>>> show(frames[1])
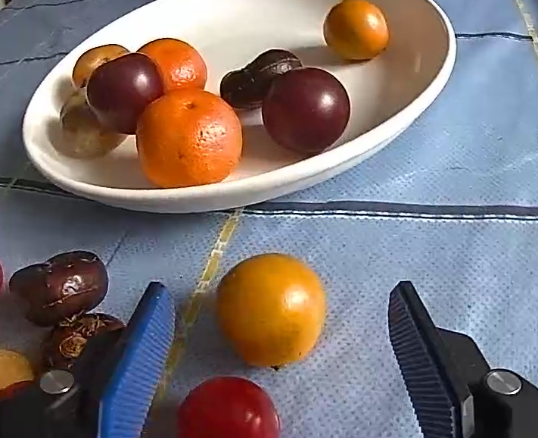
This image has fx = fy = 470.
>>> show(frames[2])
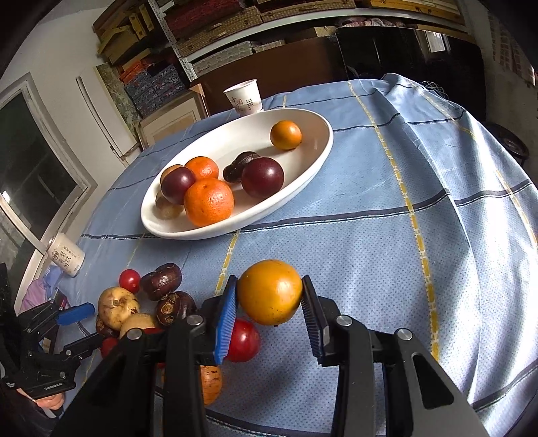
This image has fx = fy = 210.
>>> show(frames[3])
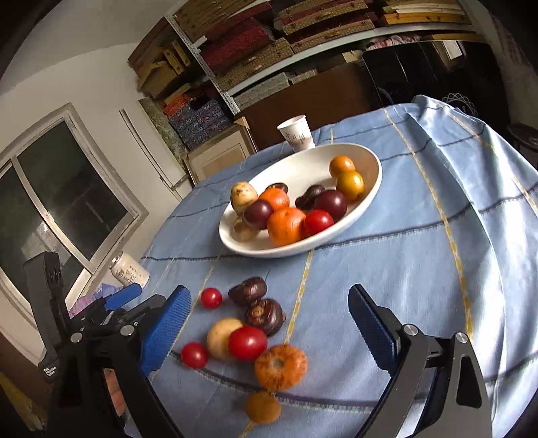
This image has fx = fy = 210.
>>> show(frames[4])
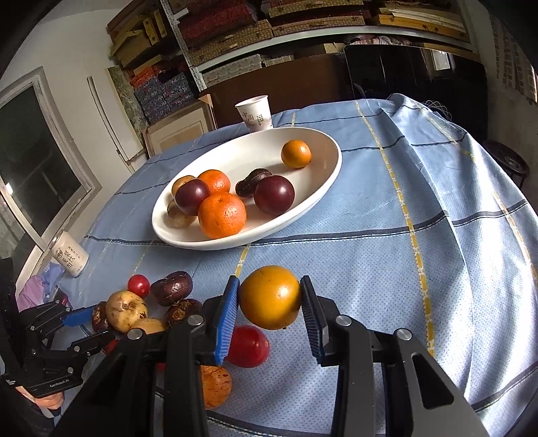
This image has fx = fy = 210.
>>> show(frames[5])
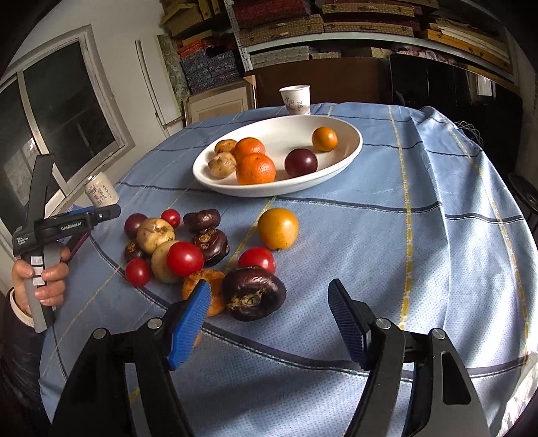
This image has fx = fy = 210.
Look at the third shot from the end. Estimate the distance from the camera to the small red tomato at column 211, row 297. Roughly 9.1 inches.
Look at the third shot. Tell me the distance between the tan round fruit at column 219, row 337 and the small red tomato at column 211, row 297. Just about 2.7 inches.
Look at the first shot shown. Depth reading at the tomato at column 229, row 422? Maybe 4.8 inches.
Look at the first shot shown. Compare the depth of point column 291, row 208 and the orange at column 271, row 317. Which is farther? I think point column 291, row 208.
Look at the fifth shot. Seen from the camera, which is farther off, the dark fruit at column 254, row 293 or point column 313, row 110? It would be point column 313, row 110.
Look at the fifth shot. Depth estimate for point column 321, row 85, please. 39.5 inches or so.
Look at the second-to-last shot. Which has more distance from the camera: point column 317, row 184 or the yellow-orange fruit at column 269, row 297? The farther one is point column 317, row 184.
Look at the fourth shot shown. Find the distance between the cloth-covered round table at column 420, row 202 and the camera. Looks like 6.6 inches.
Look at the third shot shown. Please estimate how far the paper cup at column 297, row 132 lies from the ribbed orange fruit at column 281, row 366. I get 17.4 inches.
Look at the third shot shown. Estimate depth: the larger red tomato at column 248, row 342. Around 5.7 inches.
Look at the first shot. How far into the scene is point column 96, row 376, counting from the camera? About 3.2 inches.
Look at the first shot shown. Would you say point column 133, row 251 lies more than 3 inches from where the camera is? yes
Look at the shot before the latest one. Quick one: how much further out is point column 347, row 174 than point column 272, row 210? I'd say 1.7 inches.
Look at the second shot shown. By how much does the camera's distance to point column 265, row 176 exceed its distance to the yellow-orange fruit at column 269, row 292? Point column 265, row 176 sits 2.9 inches further back.
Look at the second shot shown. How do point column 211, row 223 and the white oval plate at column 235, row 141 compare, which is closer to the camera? That would be point column 211, row 223.
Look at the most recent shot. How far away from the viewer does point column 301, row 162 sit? Roughly 8.9 inches from the viewpoint.
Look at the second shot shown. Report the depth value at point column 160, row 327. Estimated at 5.2 inches.
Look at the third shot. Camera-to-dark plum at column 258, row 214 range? It's 9.8 inches away.
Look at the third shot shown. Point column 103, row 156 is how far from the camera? It's about 40.9 inches away.
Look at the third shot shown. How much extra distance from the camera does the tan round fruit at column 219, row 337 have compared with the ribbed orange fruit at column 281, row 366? 1.6 inches, approximately.
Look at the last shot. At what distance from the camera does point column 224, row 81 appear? 49.6 inches from the camera.
